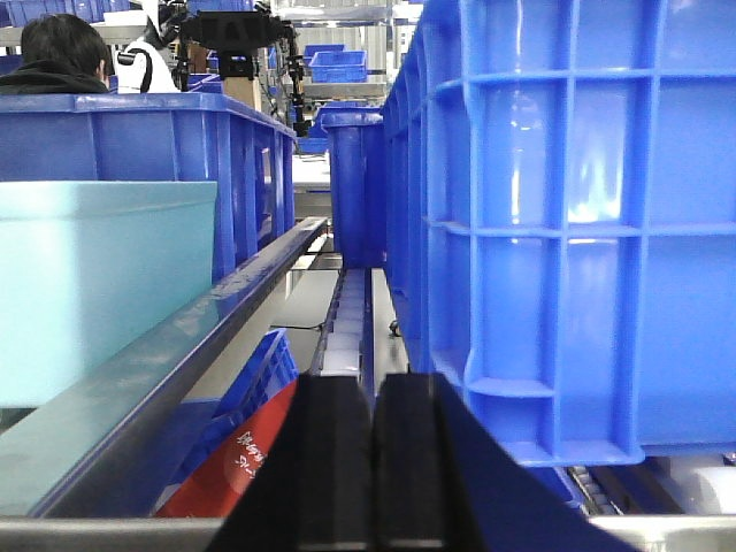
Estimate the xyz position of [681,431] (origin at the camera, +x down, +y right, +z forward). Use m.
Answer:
(0.067, 0.121, 0.220)

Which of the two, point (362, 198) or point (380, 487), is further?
point (362, 198)

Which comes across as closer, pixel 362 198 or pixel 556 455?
pixel 556 455

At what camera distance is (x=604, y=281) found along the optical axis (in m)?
0.20

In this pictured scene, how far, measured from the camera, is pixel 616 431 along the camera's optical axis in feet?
0.70

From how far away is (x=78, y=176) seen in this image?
1.593 feet

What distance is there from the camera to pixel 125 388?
254 mm

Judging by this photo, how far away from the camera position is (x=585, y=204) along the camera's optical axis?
7.72 inches

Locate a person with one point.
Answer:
(52,59)

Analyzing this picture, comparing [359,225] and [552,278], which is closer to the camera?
[552,278]

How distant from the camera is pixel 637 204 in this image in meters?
0.20

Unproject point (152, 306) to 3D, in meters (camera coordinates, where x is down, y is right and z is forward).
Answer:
(0.031, -0.133, 0.354)

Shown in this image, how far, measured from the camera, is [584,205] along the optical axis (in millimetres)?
196

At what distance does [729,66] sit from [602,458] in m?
0.14

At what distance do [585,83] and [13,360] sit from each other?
266mm

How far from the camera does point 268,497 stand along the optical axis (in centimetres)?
7.6

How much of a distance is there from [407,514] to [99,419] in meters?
0.19

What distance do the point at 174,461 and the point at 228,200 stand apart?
281 mm
